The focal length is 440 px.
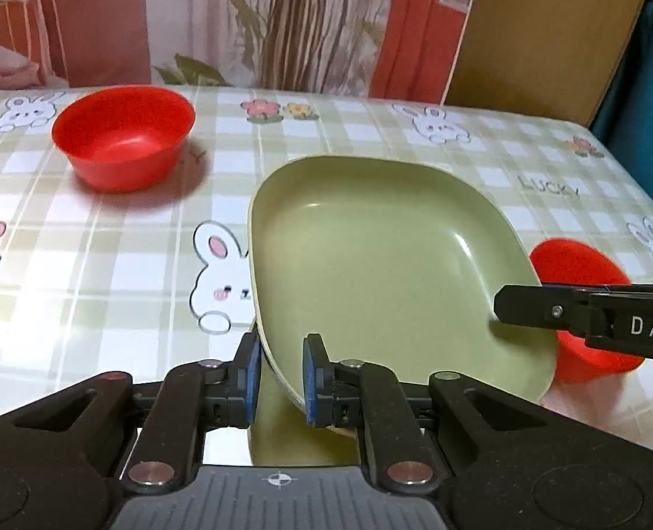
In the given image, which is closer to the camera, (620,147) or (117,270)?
(117,270)

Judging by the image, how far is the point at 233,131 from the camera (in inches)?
16.09

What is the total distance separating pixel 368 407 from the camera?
0.278 ft

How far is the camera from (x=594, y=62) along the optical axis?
21.72 inches

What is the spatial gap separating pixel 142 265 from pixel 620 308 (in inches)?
10.97

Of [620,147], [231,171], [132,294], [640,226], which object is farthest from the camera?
[620,147]

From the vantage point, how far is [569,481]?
55 millimetres

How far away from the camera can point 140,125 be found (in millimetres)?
357

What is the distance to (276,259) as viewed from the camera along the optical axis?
0.20 m

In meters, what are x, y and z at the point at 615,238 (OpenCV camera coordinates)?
(0.328, -0.025, 0.419)

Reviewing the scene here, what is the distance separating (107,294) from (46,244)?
0.07 m

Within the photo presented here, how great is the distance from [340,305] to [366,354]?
26 millimetres

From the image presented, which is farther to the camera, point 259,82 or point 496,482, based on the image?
point 259,82

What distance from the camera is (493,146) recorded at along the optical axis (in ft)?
1.60

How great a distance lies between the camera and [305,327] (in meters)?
0.19

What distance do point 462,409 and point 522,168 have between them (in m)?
0.46

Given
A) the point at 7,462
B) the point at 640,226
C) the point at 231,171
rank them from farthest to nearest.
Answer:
the point at 640,226
the point at 231,171
the point at 7,462

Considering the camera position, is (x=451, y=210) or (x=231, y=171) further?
(x=231, y=171)

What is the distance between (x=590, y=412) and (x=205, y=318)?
11.21 inches

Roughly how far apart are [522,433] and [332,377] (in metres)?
0.06

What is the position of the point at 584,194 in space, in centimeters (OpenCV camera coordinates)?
(31.6, -7.9, 46.3)

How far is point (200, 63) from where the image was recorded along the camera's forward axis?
0.49 meters

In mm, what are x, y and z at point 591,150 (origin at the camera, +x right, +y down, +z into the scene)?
(402, -162, 558)
